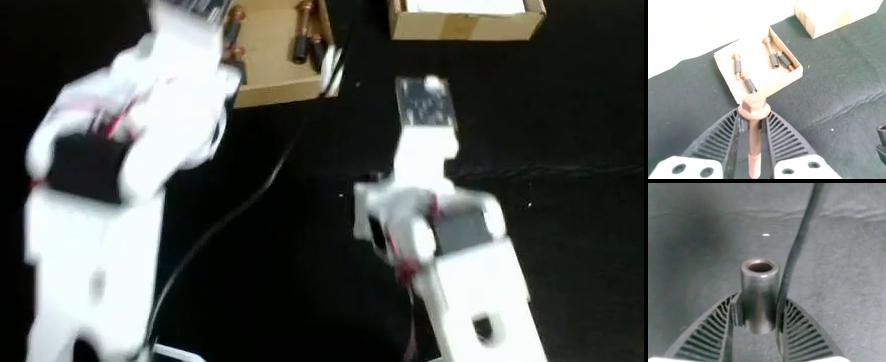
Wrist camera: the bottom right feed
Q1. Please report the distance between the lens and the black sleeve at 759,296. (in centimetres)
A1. Roughly 11.3 cm

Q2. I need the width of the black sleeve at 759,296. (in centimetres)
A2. Roughly 2.0 cm

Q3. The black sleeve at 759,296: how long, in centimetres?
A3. Roughly 4.2 cm

